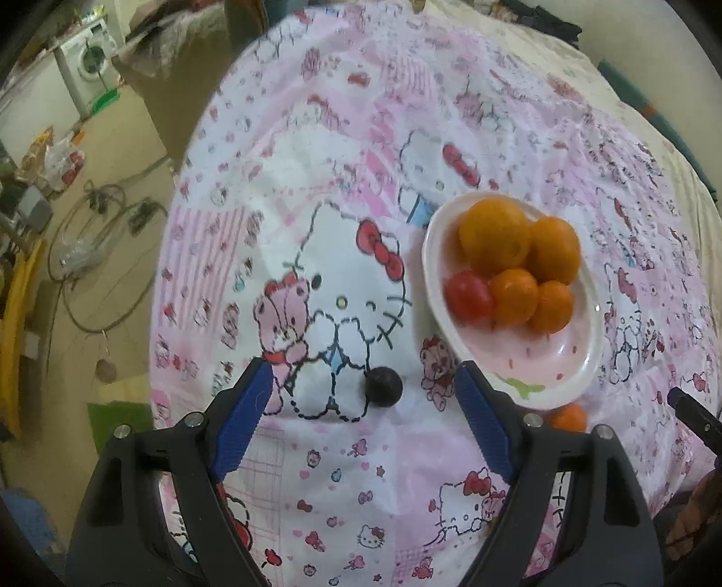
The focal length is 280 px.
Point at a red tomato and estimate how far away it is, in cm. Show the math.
Position in the image: (467, 294)
Edges: (459, 272), (476, 320)
Apparent span = sqrt((476 - 459)^2 + (320 - 272)^2) = 51 px
Actual span ≈ 3.5 cm
Depth = focal length * actual span / apparent span = 280 * 3.5 / 51 = 19.2 cm
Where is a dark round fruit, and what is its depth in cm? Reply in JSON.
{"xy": [384, 386], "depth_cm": 15.4}
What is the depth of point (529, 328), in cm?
20.5
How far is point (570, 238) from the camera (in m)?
0.189
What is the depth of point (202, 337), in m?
0.170
